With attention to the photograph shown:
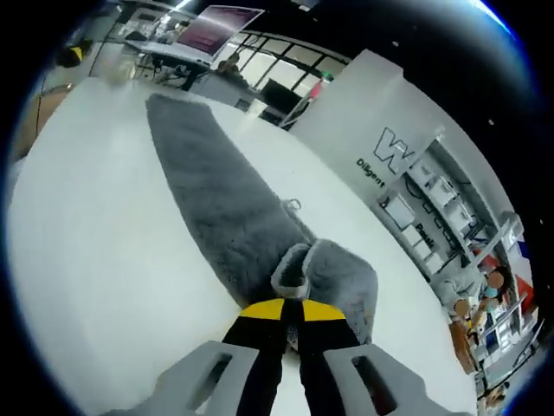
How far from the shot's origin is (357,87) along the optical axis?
187.8 cm

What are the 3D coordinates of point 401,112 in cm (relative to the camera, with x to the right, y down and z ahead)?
(149.9, -134.8, 175.0)

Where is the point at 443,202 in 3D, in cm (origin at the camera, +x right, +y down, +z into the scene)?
(183.1, -15.7, 153.7)

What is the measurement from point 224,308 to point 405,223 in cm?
230.8

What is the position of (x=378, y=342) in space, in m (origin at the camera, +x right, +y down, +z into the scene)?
(0.163, 0.223, 0.234)

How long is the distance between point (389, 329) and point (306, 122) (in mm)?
2490

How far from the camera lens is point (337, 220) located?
41.8cm

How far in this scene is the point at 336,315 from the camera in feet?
0.277

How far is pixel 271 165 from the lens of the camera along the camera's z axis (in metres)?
0.342

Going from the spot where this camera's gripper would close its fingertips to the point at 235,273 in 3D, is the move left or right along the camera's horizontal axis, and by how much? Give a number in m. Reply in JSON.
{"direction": "left", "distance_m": 0.054}

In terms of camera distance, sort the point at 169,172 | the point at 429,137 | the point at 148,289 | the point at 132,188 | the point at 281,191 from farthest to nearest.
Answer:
the point at 429,137 → the point at 281,191 → the point at 169,172 → the point at 132,188 → the point at 148,289

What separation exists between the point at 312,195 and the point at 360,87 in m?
2.415

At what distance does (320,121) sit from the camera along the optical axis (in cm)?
219.6

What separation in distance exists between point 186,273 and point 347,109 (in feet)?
8.345

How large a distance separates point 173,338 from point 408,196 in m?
2.366

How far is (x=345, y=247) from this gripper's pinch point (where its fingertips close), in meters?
0.261

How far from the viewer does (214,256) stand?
142 mm

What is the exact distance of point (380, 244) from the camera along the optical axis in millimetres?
611

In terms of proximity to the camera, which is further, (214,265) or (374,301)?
(374,301)

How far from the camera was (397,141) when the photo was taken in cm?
187.3

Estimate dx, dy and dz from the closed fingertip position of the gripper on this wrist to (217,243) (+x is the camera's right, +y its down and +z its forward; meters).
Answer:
(-0.071, -0.031, 0.024)

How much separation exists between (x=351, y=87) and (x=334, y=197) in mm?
2274

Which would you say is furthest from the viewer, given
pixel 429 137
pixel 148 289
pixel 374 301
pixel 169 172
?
pixel 429 137

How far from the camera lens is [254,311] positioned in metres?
0.088

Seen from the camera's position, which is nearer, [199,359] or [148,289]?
[199,359]

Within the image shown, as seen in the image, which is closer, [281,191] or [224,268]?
[224,268]

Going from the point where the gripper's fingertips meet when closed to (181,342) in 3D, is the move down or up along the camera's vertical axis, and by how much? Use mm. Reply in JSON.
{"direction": "down", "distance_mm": 27}
